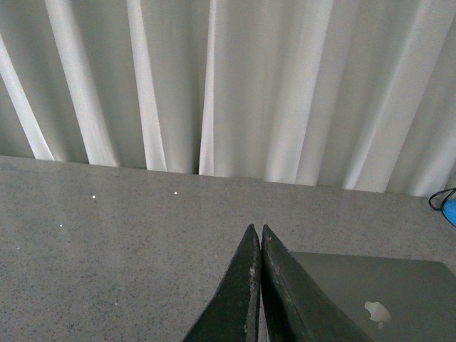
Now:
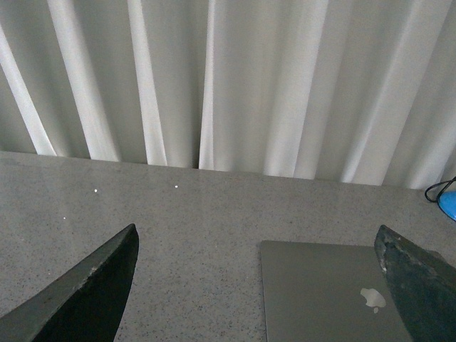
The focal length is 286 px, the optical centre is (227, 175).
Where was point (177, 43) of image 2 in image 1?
[178, 48]
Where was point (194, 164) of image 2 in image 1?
[194, 169]
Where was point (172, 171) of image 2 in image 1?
[171, 177]
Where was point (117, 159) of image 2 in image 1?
[116, 165]
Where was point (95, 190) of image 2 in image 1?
[93, 196]
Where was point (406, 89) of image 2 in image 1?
[410, 95]
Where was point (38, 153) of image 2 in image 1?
[36, 158]
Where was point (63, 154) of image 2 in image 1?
[61, 159]
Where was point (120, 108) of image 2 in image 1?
[119, 113]
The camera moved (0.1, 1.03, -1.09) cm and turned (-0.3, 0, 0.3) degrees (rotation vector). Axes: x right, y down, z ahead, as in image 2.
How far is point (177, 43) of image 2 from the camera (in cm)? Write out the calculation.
Same point in image 1: (178, 48)
Lens distortion: small
Without the rotation = (178, 48) rotated by (0.3, 0, -0.3) degrees = (177, 46)
Disparity in y = 46 − 43 = 3 px, too small to triangulate
Depth by eye ≈ 53.4 cm
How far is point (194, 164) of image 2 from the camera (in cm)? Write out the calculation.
Same point in image 1: (194, 169)
Lens distortion: small
Without the rotation = (194, 169) rotated by (0.3, 0, -0.3) degrees = (194, 168)
Disparity in y = 168 − 164 = 4 px, too small to triangulate
Depth by eye ≈ 69.7 cm
